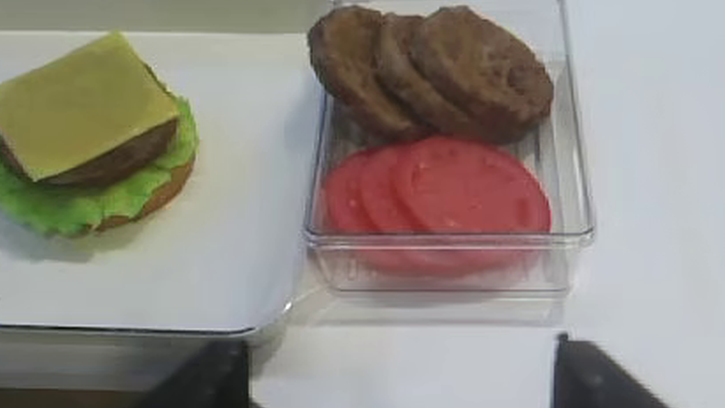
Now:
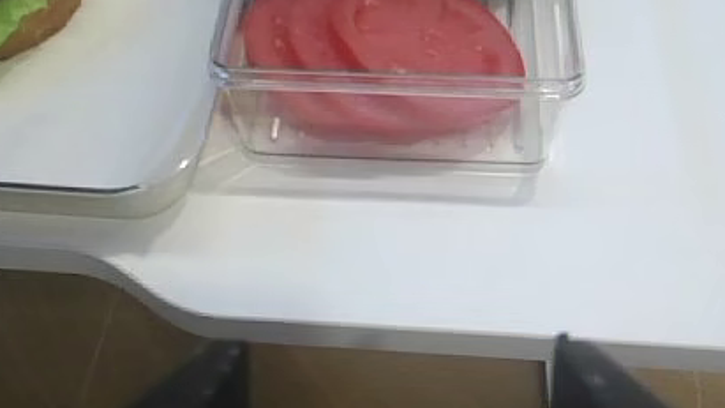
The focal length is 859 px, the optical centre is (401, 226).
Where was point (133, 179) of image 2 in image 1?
[248, 322]
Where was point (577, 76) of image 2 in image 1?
[591, 229]
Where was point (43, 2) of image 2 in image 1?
[167, 176]
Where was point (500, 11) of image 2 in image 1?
[528, 158]
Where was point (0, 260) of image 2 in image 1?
[144, 386]
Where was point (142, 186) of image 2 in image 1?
[256, 328]
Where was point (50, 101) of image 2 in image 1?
[175, 255]
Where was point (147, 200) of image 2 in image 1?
[258, 336]
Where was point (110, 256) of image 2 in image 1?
hidden
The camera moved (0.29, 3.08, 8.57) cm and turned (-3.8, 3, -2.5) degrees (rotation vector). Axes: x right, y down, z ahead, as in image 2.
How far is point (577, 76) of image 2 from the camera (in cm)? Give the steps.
Match in image 1: (591, 229)
Lens distortion: small
Corrected for the turn = (591, 229) rotated by (3.8, -3, 2.5) degrees = (546, 179)
Disparity in y = 179 - 76 = 103 px
Pixels from centre = 179 - 226 = -47 px
Depth = (focal length × move down - pixels from centre × move ahead) / disparity = (859 × 3.08 - (-47) × 8.57) / 103 = (2645.72 - (-402.79)) / 103 = 3048.51 / 103 = 29.6 cm
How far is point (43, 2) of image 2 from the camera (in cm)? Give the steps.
Match in image 1: (167, 176)
Lens distortion: small
Corrected for the turn = (167, 176) rotated by (3.8, -3, 2.5) degrees = (120, 106)
Disparity in y = 106 - 2 = 104 px
Pixels from centre = 106 - 226 = -120 px
Depth = (focal length × move down - pixels from centre × move ahead) / disparity = (859 × 3.08 - (-120) × 8.57) / 104 = (2645.72 - (-1028.4)) / 104 = 3674.12 / 104 = 35.3 cm
